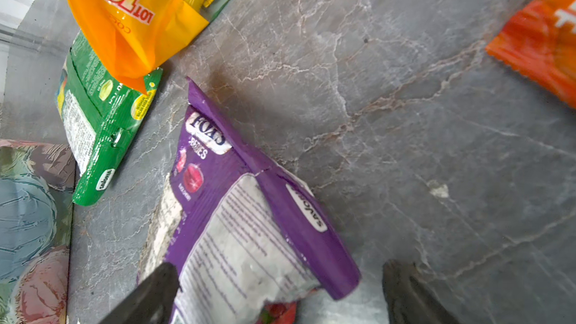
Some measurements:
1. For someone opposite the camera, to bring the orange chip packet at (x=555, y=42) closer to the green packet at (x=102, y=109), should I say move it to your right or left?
right
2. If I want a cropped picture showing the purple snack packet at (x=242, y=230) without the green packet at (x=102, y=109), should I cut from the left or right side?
left
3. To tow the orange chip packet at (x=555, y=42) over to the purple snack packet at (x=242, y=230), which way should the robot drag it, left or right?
left
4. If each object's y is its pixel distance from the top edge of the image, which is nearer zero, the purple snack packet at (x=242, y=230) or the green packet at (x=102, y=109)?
the green packet
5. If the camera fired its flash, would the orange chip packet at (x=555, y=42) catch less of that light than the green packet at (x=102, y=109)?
no
